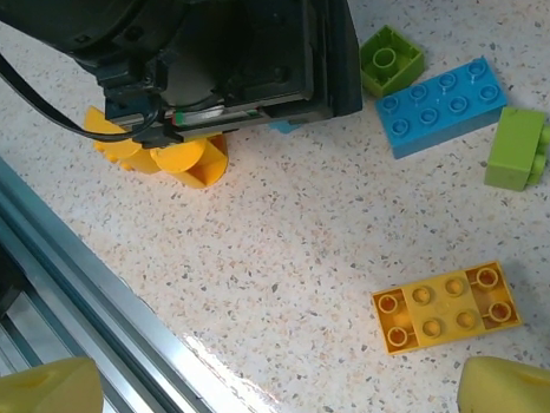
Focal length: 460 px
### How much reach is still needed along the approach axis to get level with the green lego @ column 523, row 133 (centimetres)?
The green lego @ column 523, row 133 is 14.6cm ahead.

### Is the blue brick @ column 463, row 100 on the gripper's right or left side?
Right for the blue brick @ column 463, row 100.

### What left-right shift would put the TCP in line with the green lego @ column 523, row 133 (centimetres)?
11.9cm to the right, roughly.

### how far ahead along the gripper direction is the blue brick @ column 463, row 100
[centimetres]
17.7cm in the pointing direction.

